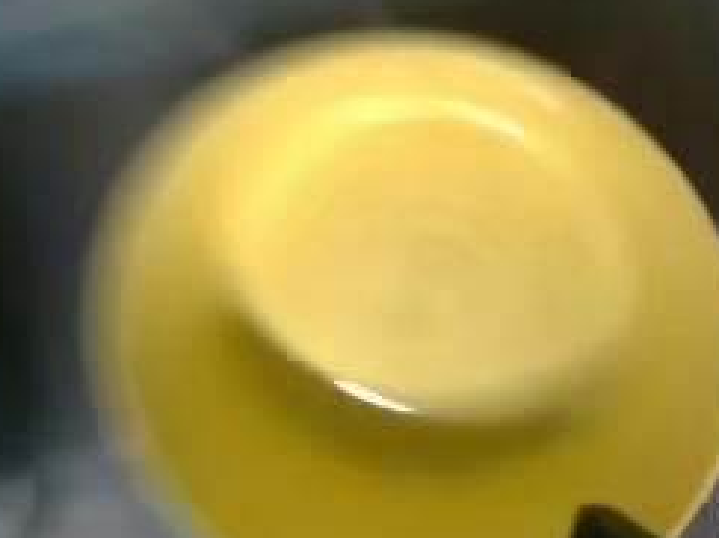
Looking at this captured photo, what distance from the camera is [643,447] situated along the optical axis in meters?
0.223

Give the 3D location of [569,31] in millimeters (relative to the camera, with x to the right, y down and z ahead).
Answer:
(47, -55, 229)

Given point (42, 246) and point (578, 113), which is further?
point (42, 246)

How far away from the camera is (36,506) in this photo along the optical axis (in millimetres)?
279

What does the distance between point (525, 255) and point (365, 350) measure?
45 millimetres

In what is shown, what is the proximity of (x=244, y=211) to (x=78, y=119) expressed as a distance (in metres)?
0.054

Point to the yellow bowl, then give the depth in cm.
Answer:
(433, 317), 24.4 cm

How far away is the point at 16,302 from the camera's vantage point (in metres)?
0.266

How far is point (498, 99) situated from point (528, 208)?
0.026 meters

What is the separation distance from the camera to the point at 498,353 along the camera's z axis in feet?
0.793

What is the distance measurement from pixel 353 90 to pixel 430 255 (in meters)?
0.044

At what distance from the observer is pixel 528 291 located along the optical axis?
9.37 inches

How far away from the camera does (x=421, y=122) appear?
0.765 feet

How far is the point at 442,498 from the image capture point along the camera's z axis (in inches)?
9.19

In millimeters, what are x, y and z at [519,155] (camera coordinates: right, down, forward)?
(36, -27, 232)

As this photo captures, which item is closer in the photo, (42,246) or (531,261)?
(531,261)

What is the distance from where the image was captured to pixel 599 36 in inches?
9.00

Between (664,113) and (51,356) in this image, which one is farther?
(51,356)
